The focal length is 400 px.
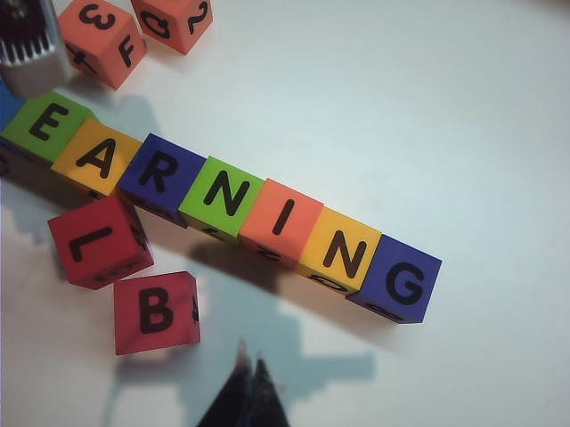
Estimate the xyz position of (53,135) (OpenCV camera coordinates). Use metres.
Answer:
(-0.180, -0.058, 0.309)

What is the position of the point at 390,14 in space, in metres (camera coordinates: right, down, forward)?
(0.106, -0.210, 0.432)

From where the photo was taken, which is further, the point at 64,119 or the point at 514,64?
the point at 514,64

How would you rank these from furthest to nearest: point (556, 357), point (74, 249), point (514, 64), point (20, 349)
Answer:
point (514, 64)
point (556, 357)
point (20, 349)
point (74, 249)

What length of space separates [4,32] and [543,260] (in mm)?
417

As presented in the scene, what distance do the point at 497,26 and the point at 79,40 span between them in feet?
1.362

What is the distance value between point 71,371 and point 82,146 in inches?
6.81

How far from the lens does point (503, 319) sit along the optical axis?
354mm

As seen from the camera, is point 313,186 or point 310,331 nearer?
point 310,331

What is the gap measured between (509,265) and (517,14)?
282mm

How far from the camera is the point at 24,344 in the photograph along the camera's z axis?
0.315 meters

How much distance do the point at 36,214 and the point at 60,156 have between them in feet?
0.233

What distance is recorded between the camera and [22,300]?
324 mm

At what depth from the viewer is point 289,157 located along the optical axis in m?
0.378

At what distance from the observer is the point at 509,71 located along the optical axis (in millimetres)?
425

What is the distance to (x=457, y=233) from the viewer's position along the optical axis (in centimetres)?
37.2

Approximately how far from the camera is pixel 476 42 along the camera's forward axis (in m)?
0.432

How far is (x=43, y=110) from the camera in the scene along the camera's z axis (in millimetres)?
315

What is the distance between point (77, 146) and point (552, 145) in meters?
0.434

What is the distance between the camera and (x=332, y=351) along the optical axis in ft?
1.097

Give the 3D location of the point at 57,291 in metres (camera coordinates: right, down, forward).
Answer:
(-0.187, 0.064, 0.328)

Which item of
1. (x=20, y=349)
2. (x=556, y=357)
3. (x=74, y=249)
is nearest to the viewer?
(x=74, y=249)
